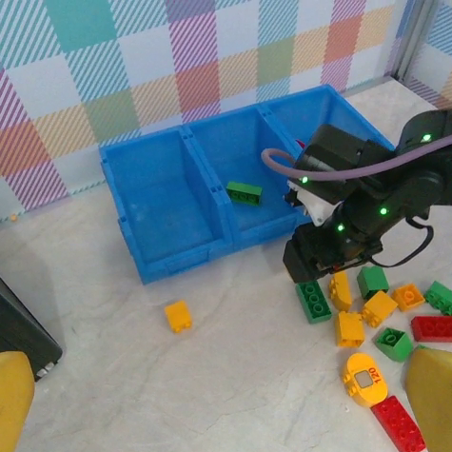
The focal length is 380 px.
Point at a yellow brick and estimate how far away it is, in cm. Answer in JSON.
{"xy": [380, 306], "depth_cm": 53.4}
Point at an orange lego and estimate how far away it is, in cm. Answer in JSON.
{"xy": [405, 295], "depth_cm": 55.8}
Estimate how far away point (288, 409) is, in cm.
48.7
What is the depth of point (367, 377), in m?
0.477
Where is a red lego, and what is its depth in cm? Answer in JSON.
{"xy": [397, 422], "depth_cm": 45.7}
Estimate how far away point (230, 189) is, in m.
0.681
